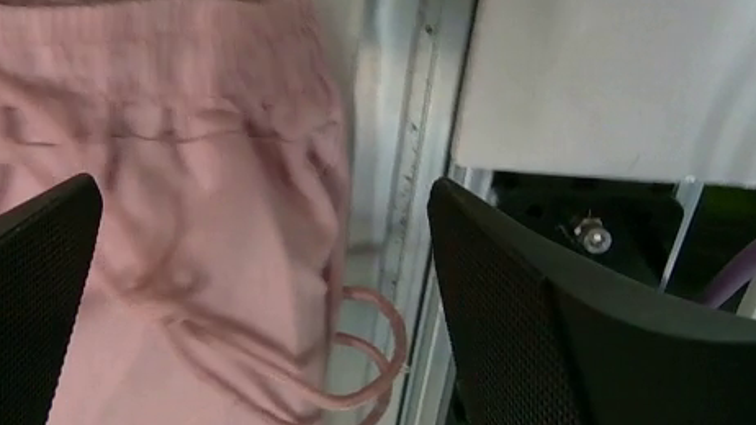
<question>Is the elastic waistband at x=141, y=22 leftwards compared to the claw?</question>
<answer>yep</answer>
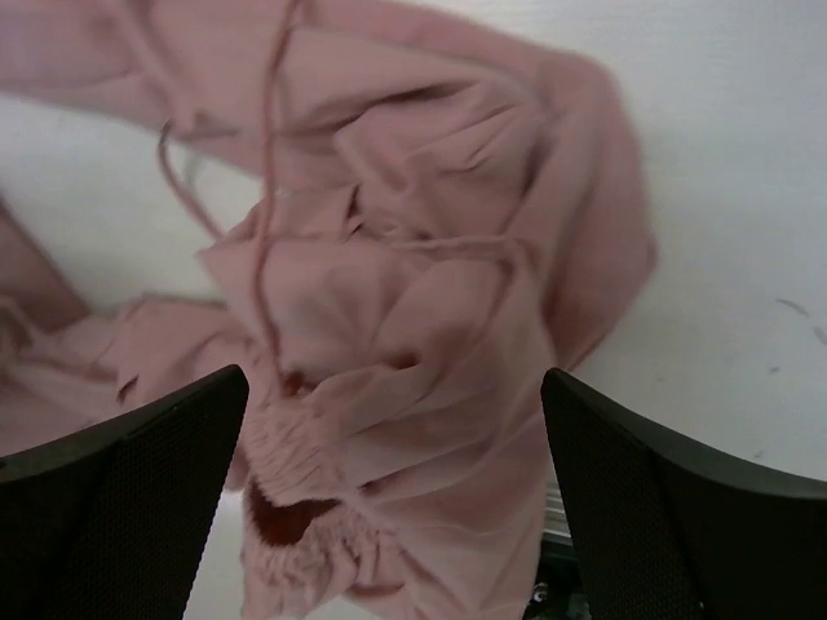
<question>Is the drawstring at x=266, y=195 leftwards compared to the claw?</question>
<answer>yep</answer>
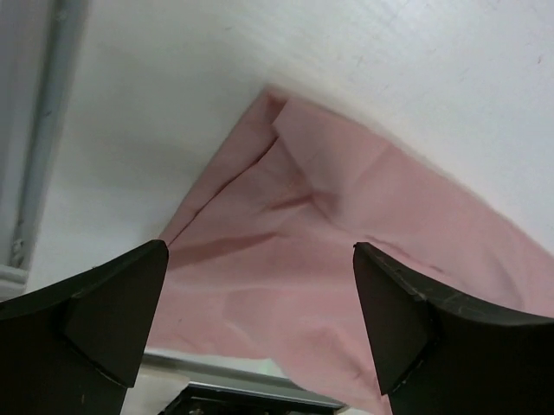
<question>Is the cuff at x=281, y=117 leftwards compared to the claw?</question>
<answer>nope</answer>
